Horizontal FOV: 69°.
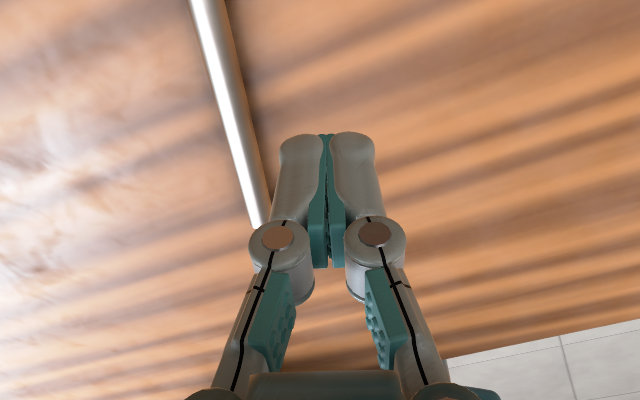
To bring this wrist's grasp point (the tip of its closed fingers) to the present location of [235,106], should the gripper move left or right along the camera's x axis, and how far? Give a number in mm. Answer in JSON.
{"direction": "left", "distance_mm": 44}

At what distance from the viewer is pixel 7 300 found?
0.373 m

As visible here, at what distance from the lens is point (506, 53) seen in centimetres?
22.2

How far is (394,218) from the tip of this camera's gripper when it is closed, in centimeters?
18.8

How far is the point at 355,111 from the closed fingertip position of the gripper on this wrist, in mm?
133

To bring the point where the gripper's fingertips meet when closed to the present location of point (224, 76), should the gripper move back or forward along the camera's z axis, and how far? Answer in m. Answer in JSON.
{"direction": "forward", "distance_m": 0.095}

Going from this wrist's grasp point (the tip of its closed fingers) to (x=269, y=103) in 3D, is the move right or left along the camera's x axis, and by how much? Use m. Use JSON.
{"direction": "left", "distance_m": 0.029}

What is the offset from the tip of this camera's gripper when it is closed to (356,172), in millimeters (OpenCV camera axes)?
(7, -2, -11)

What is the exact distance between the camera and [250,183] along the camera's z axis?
0.855 ft

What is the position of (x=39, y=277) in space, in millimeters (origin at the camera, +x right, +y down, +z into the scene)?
(-213, 59, 351)

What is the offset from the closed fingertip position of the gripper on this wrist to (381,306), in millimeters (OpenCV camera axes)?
(9, 24, -37)

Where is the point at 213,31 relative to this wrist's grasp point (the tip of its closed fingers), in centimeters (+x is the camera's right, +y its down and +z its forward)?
(-4.8, -6.8, 8.0)

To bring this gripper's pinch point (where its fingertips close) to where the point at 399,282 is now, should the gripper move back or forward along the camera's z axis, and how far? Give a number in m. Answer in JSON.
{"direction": "back", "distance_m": 0.033}

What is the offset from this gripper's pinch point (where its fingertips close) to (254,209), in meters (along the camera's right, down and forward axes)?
(-0.041, 0.011, 0.155)

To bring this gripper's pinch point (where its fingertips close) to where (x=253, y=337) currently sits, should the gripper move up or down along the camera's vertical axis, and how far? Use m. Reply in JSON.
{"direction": "down", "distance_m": 0.029}

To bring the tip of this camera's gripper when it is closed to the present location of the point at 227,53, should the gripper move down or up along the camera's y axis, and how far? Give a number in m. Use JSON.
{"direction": "up", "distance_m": 0.061}

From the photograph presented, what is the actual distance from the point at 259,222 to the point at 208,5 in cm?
13.1

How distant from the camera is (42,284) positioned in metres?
0.358
